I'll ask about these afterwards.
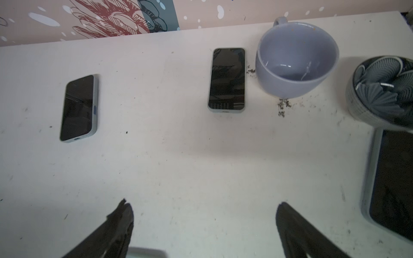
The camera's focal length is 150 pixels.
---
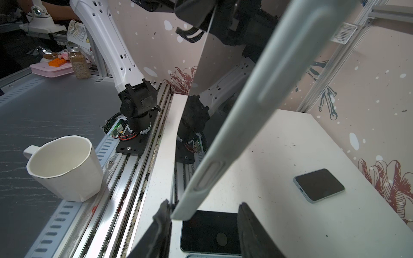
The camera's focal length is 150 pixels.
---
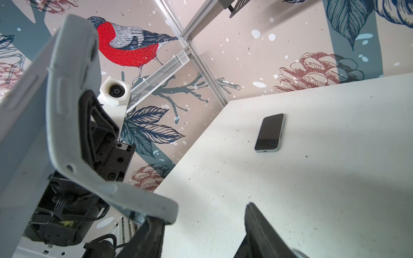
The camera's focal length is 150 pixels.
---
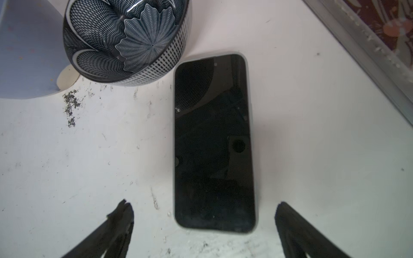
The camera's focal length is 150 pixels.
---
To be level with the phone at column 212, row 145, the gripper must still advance 4.8 cm.
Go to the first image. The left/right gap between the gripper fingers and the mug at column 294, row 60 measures 17.6 cm to the right.
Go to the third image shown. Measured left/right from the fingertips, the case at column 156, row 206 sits 2.6 cm to the left.
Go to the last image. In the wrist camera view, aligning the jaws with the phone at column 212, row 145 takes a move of 0.8 cm to the right and 1.5 cm up.
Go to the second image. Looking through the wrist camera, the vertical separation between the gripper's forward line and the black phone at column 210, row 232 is 23.6 cm down.
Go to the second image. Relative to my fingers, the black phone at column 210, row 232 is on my right.
